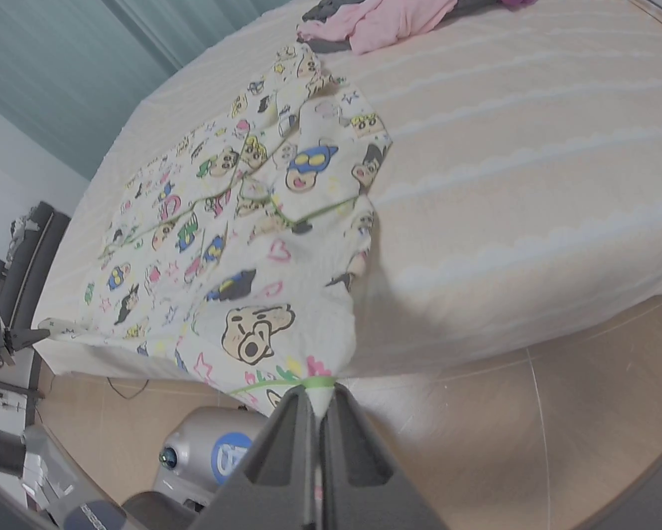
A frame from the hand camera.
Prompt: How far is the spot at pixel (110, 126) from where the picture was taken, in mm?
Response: 1421mm.

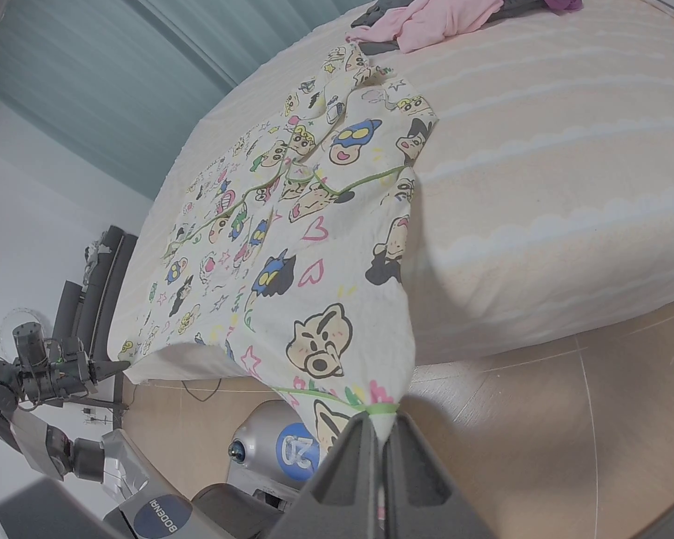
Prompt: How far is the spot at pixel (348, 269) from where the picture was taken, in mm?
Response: 137mm.

